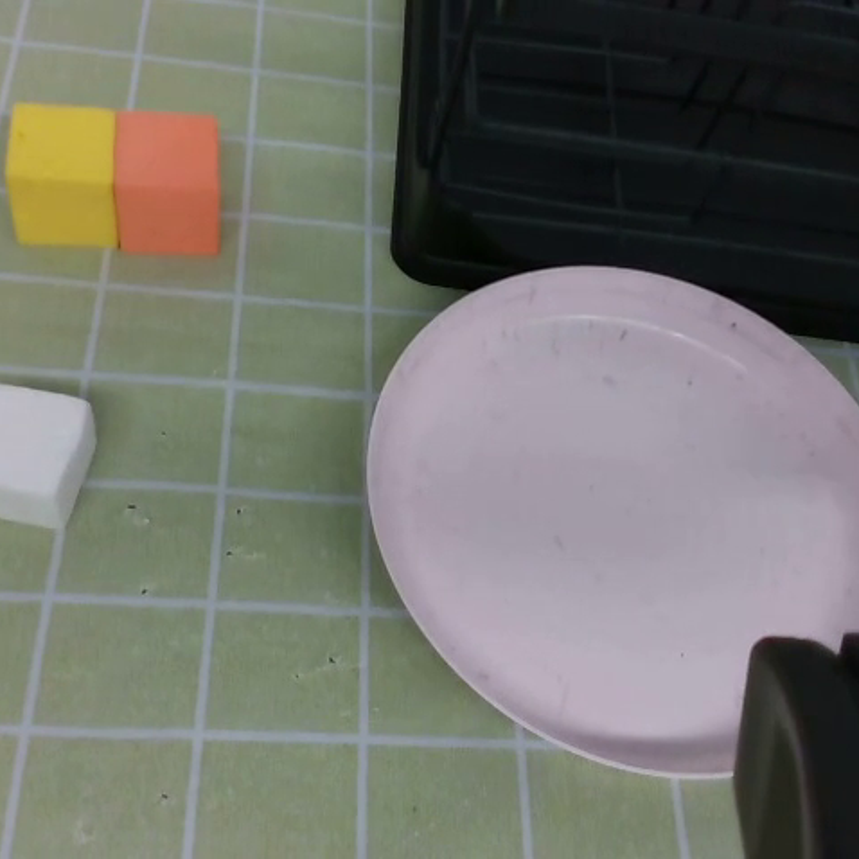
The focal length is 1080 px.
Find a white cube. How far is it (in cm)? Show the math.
Pixel: (18, 457)
Endpoints: (5, 520), (36, 391)
Span in the image = √((36 - 5)² + (520 - 391)²) = 133 px
Real span ≈ 4.3 cm
Depth = focal length × real span / span in the image = 1080 × 4.3 / 133 = 34.9 cm
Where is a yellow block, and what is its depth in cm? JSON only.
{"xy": [61, 171], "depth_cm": 38.2}
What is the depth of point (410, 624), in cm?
35.3
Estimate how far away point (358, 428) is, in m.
0.389
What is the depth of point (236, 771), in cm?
32.1
